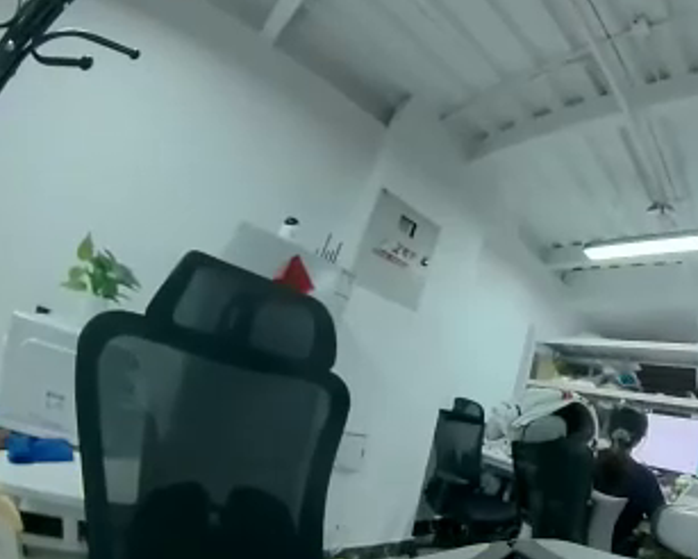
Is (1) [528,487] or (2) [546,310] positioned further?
(2) [546,310]

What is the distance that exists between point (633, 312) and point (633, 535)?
2.603m

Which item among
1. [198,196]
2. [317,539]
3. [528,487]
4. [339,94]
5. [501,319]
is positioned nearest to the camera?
[317,539]

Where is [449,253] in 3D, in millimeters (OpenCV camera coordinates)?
(618, -182, 2175)

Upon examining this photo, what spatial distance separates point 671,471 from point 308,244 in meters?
2.417

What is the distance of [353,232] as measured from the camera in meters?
1.942

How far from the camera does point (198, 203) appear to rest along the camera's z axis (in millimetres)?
1764

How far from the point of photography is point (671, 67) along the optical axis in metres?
1.115

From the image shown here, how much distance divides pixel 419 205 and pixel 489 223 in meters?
0.645

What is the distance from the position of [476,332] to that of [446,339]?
0.434 m

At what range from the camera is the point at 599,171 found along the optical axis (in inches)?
76.92

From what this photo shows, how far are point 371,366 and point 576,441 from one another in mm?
1163

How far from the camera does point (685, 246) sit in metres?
1.519

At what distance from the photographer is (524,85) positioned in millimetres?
1667

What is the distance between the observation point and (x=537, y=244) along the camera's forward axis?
9.755ft

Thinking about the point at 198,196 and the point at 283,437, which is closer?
the point at 283,437

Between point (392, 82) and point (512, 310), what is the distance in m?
1.940

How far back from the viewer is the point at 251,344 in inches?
26.60

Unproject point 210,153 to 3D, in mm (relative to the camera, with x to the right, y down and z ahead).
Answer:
(-694, -615, 1801)

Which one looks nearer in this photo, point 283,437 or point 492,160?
point 283,437

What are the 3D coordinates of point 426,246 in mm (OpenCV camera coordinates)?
(452, -209, 2101)

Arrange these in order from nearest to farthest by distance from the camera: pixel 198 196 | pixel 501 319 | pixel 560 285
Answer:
pixel 198 196, pixel 501 319, pixel 560 285

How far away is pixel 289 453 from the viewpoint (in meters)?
0.652
